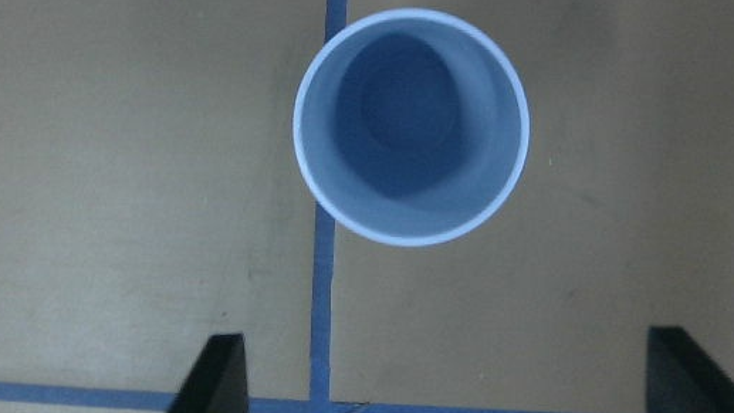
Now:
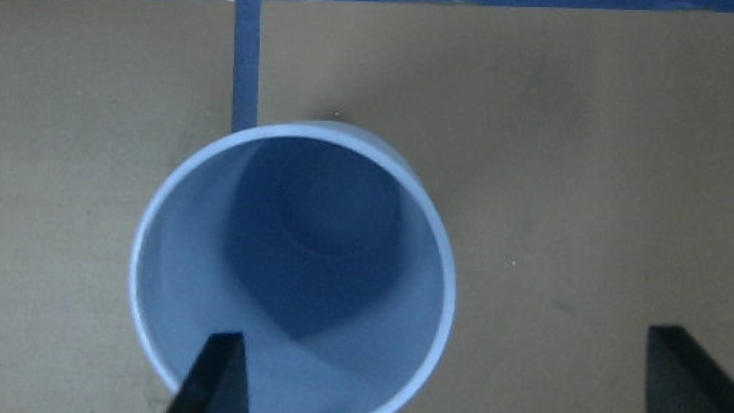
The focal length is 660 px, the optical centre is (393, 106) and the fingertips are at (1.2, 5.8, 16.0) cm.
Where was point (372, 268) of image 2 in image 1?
[438, 159]
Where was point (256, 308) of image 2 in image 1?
[358, 177]
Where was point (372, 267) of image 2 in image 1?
[437, 158]
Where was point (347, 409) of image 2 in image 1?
[425, 229]
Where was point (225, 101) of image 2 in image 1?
[319, 24]
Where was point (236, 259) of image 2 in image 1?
[339, 141]
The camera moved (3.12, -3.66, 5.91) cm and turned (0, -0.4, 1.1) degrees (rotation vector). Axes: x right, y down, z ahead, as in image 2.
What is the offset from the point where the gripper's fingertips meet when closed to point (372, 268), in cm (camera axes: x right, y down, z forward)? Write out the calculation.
Match in image 1: (438, 159)
Lens distortion: small
Corrected for the turn = (438, 159) rotated by (0, 0.4, -1.1) degrees = (444, 158)
Shift in y = 158 - 268 = -110 px
Pixels from centre = 158 - 106 = 52 px
Depth = (focal length * move down - pixels from centre * move ahead) / shift = (660 * (-3.66) - 52 * 5.91) / (-110) = (-2415.6 - 307.32) / (-110) = -2722.92 / (-110) = 24.8 cm
Right of the camera = (x - centre x) * depth / focal length = (372 - 393) * 24.8 / 660 = -0.8 cm
Down from the camera = (y - centre y) * depth / focal length = (268 - 106) * 24.8 / 660 = 6.1 cm
From the fingertips = (right, down, depth) - fingertips = (-0.8, 6.1, 24.8) - (1.2, 5.8, 16.0) = (-2.0, 0.3, 8.8) cm
Would closing now pinch that exact spot? no
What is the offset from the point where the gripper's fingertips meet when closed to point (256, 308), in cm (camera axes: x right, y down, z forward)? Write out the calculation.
Match in image 1: (358, 177)
Lens distortion: small
Corrected for the turn = (358, 177) rotated by (0, 0.4, -1.1) degrees = (364, 178)
Shift in y = 178 - 308 = -130 px
Pixels from centre = 178 - 106 = 72 px
Depth = (focal length * move down - pixels from centre * move ahead) / shift = (660 * (-3.66) - 72 * 5.91) / (-130) = (-2415.6 - 425.52) / (-130) = -2841.12 / (-130) = 21.9 cm
Right of the camera = (x - centre x) * depth / focal length = (256 - 393) * 21.9 / 660 = -4.5 cm
Down from the camera = (y - centre y) * depth / focal length = (308 - 106) * 21.9 / 660 = 6.7 cm
From the fingertips = (right, down, depth) - fingertips = (-4.5, 6.7, 21.9) - (1.2, 5.8, 16.0) = (-5.7, 0.9, 5.9) cm
Would closing now pinch that exact spot? no
